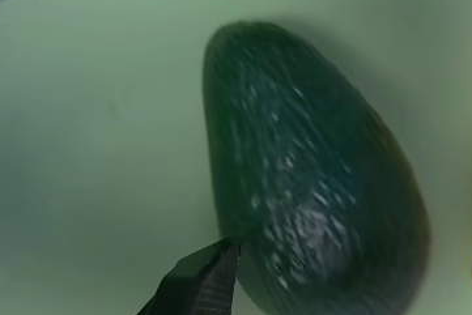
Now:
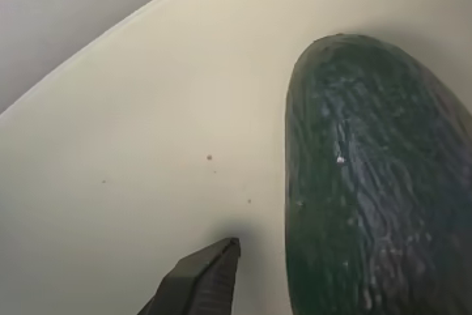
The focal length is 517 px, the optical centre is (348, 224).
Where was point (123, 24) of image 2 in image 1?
out of view
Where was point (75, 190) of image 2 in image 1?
out of view
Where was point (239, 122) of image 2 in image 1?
[157, 73]
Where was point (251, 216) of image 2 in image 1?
[162, 157]
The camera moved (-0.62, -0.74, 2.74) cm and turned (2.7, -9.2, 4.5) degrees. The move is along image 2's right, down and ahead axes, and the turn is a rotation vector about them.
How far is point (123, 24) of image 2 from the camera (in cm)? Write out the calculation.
In image 1: out of view, so can't triangulate
Depth by eye ≈ 11.8 cm
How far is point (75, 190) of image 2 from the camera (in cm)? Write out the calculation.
In image 1: out of view, so can't triangulate
Depth by eye ≈ 12.3 cm
